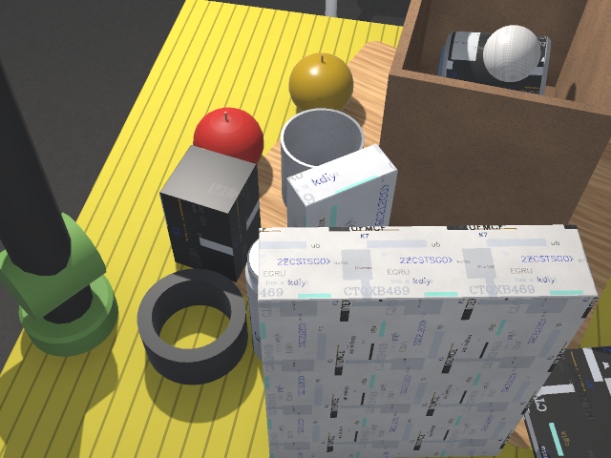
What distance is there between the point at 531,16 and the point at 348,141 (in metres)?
0.288

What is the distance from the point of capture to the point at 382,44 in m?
1.011

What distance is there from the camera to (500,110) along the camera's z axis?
640mm

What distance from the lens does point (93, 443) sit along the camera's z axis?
2.171 feet

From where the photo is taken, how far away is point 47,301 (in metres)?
0.638

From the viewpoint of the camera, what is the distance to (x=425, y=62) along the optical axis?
0.981 meters

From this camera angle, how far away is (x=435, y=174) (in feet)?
2.378

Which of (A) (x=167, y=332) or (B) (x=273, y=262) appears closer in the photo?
(B) (x=273, y=262)

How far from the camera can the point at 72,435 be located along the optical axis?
666 mm

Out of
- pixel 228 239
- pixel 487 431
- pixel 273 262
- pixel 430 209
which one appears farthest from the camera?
pixel 430 209

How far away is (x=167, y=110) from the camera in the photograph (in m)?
0.927

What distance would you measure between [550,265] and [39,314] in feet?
1.431

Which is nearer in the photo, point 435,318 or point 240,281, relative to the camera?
point 435,318

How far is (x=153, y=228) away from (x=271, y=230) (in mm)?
376

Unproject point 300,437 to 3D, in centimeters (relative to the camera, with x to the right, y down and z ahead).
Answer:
(-0.4, 17.7, 61.1)

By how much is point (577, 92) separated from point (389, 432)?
0.430m

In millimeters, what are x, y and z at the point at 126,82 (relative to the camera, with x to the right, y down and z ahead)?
(-473, -387, 1908)
